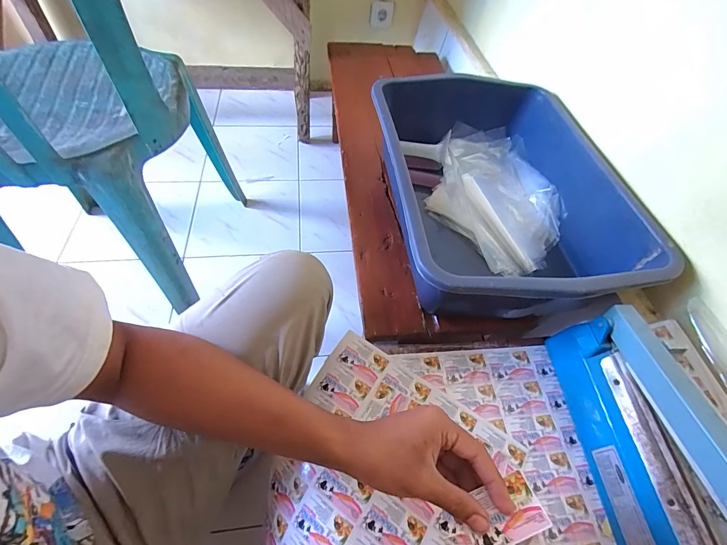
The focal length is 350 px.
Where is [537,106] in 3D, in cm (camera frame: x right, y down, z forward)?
(35.1, -33.7, 71.1)

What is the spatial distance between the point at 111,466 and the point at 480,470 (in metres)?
0.37

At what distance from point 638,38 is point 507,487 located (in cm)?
106.3

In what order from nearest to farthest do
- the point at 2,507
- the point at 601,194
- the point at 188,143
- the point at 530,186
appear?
the point at 2,507
the point at 601,194
the point at 530,186
the point at 188,143

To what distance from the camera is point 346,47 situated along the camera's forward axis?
103.2 centimetres

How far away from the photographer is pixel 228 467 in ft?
1.40

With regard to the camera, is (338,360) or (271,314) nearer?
(271,314)

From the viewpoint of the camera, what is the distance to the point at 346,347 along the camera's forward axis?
0.49 m

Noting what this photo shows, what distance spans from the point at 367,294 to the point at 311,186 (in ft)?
2.21

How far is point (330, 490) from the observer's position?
0.40 metres

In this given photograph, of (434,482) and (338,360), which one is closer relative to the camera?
(434,482)

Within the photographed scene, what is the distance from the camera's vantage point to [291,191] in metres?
1.10

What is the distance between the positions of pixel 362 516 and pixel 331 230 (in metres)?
0.75

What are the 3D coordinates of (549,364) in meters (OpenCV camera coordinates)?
(0.268, 0.132, 0.507)

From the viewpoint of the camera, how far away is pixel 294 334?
40.3 centimetres

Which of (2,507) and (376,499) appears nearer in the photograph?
(2,507)

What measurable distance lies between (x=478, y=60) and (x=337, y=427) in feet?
3.43

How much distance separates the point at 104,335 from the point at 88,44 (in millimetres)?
681

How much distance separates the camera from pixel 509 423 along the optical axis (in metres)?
0.46

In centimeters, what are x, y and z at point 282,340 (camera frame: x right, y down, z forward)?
(-8.9, 7.5, 38.6)

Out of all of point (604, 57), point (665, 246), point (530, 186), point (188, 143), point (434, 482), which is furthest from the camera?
point (188, 143)

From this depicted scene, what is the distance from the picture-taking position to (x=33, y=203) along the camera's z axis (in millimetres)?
923

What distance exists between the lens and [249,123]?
1318 millimetres
